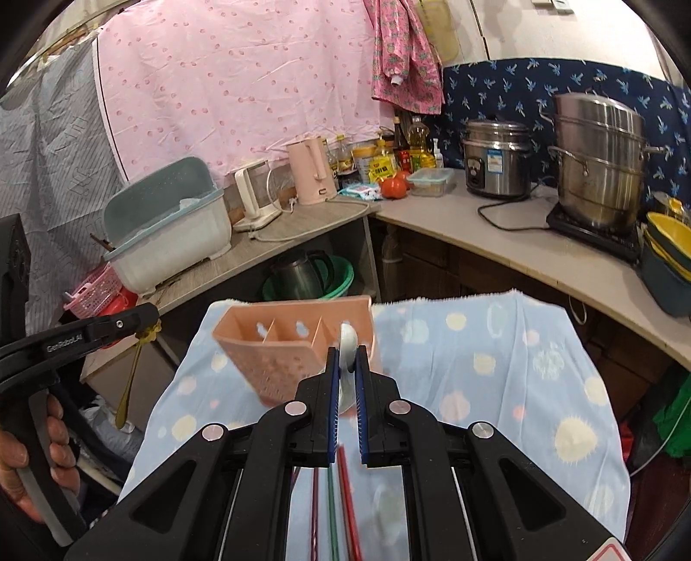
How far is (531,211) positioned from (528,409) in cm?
65.3

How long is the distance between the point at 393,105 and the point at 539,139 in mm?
674

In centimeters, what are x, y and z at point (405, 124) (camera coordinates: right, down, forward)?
(25.1, -72.0, 98.1)

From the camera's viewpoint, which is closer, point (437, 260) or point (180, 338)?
point (180, 338)

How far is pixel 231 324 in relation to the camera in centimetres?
32.7

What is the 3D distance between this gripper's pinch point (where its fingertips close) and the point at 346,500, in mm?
220

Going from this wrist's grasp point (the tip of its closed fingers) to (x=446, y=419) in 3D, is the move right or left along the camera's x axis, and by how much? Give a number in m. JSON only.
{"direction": "right", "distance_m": 0.120}

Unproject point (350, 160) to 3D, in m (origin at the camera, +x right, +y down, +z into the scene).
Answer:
(0.013, -0.559, 1.058)

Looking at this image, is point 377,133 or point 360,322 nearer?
point 360,322

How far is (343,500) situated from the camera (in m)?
0.229

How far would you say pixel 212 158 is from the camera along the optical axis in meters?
0.774

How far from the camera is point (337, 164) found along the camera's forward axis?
106.2 centimetres

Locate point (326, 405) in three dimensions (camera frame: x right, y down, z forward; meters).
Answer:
(-0.007, 0.037, 0.080)

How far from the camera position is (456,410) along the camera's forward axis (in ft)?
0.954

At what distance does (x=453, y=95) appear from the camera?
2.901ft

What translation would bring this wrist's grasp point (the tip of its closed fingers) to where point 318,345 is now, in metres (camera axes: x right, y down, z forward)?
(-0.034, 0.025, 0.164)

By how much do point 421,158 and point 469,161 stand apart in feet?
0.939

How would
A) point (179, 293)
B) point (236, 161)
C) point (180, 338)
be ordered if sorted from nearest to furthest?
point (179, 293) → point (180, 338) → point (236, 161)

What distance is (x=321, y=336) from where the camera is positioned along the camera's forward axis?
309mm

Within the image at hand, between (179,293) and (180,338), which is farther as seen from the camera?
(180,338)

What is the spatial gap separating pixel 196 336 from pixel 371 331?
0.422m

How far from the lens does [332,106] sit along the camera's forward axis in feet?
3.140

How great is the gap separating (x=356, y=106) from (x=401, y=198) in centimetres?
55.8

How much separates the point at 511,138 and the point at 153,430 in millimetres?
1141

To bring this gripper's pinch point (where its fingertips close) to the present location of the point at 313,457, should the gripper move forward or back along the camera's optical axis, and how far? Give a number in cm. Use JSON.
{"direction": "back", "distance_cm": 6.8}

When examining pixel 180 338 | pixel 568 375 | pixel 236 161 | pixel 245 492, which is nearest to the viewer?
pixel 245 492

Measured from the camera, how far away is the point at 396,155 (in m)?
0.995
